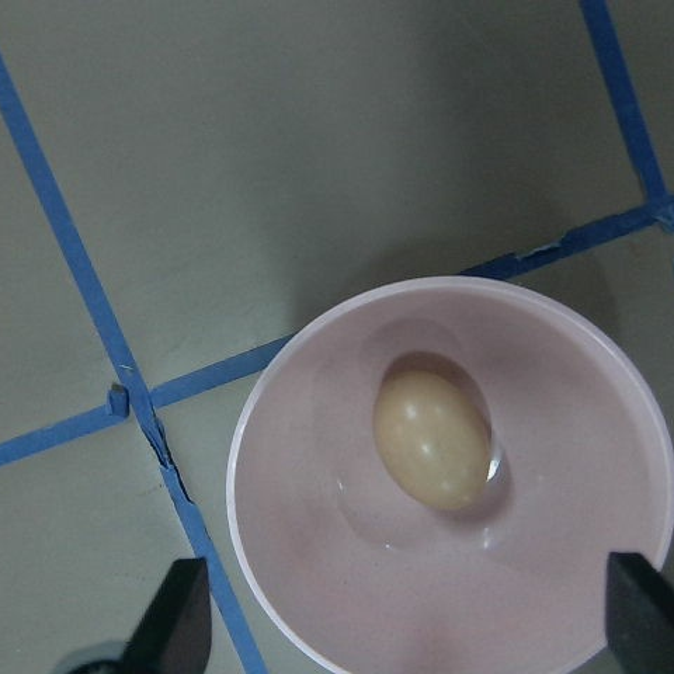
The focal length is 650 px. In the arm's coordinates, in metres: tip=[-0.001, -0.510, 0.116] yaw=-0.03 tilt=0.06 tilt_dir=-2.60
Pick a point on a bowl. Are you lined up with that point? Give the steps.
Bowl: at (381, 583)
Spot straight below the gripper: (396, 456)
Offset right in the picture ≈ -0.006 m
Offset up in the picture ≈ -0.056 m
Picture right, in the arm's axes = (cos(yaw), sin(yaw)) = (cos(-0.03), sin(-0.03)) = (1.000, -0.030)
Picture up, in the arm's axes = (-sin(yaw), cos(yaw)) = (0.030, 1.000)
Move = offset right · picture right + offset up · picture up = -0.006 · (1.000, -0.030) + (-0.056) · (0.030, 1.000) = (-0.008, -0.056) m
New position = tip + move = (-0.001, -0.510) + (-0.008, -0.056) = (-0.009, -0.566) m
Distance to move = √((-0.008)² + (-0.056)²) = 0.057 m
Lined up (within 0.02 m)? 0.057 ≥ 0.02, so no
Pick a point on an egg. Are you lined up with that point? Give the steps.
Egg: at (430, 434)
Spot straight below the gripper: (396, 456)
Offset right in the picture ≈ 0.013 m
Offset up in the picture ≈ 0.009 m
Picture right, in the arm's axes = (cos(yaw), sin(yaw)) = (cos(-0.03), sin(-0.03)) = (1.000, -0.030)
Picture up, in the arm's axes = (-sin(yaw), cos(yaw)) = (0.030, 1.000)
Move = offset right · picture right + offset up · picture up = 0.013 · (1.000, -0.030) + 0.009 · (0.030, 1.000) = (0.013, 0.009) m
New position = tip + move = (-0.001, -0.510) + (0.013, 0.009) = (0.012, -0.501) m
Distance to move = √(0.013² + 0.009²) = 0.016 m
Lined up (within 0.02 m)? 0.016 < 0.02, so yes
